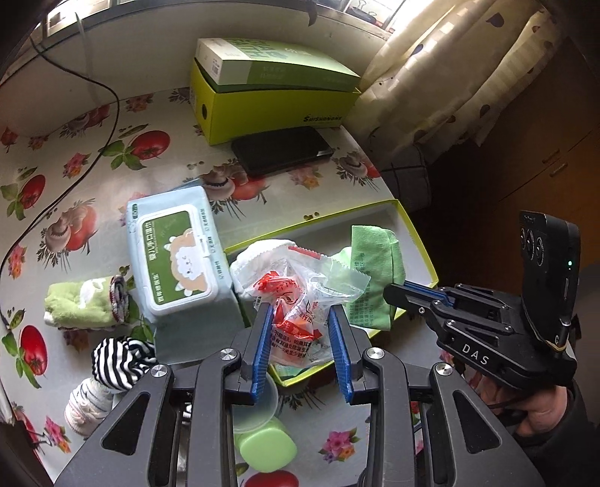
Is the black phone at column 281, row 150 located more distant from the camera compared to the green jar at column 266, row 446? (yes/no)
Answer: Yes.
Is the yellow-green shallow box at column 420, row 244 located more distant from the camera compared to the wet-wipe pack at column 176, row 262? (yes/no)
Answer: Yes.
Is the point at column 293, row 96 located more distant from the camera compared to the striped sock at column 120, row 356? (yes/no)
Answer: Yes.
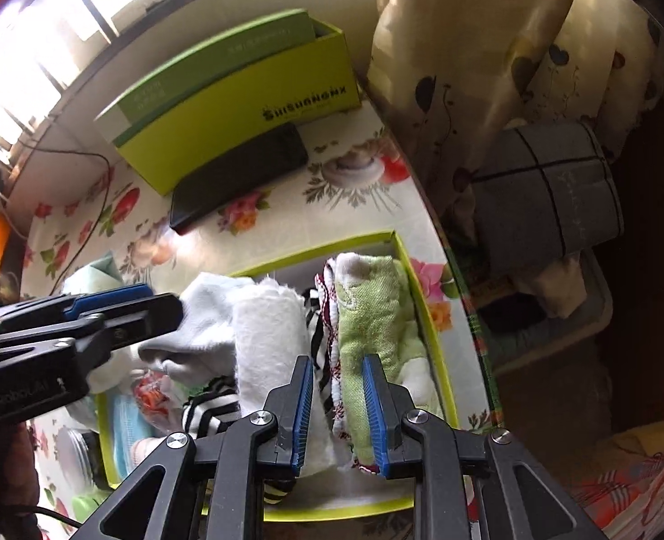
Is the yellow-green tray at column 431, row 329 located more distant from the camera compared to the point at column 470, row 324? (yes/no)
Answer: No.
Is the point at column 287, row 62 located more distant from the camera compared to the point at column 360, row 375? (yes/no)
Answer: Yes.
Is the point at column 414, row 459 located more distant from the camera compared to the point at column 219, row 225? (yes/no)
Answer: No.
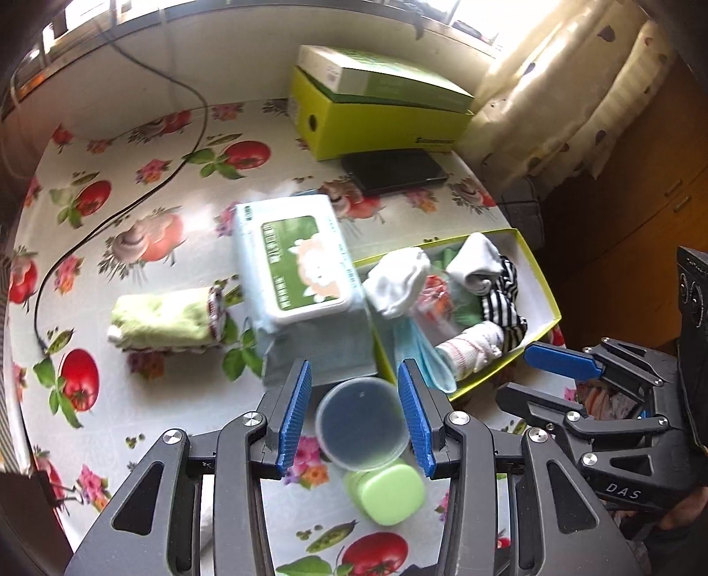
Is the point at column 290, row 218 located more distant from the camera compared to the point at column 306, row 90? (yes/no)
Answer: No.
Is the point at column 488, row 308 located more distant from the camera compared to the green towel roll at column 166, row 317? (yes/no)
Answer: Yes.
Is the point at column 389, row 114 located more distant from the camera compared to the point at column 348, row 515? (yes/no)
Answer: Yes.
